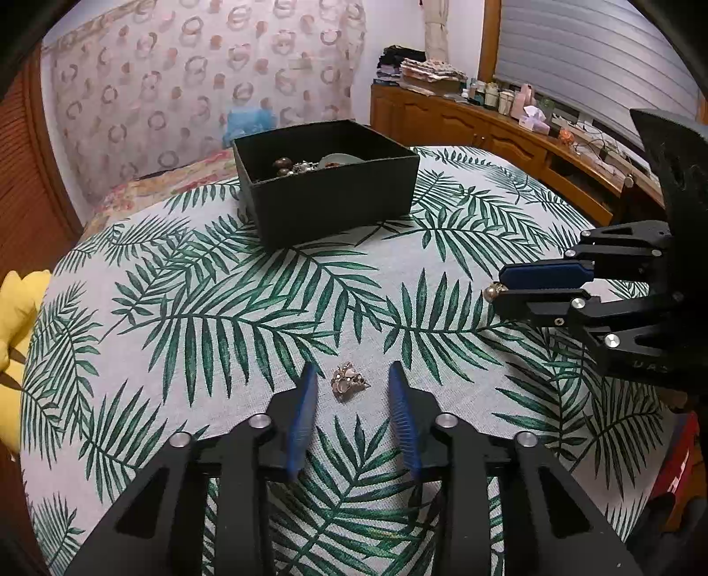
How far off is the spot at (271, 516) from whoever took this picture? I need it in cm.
8.8 centimetres
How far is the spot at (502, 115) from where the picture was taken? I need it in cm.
110.0 centimetres
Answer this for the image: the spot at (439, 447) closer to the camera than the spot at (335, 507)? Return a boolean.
true
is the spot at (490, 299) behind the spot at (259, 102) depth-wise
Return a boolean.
false
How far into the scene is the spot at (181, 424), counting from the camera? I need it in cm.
11.0 centimetres
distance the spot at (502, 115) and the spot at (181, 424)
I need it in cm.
175.3 centimetres
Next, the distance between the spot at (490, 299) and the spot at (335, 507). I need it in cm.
13.2 centimetres
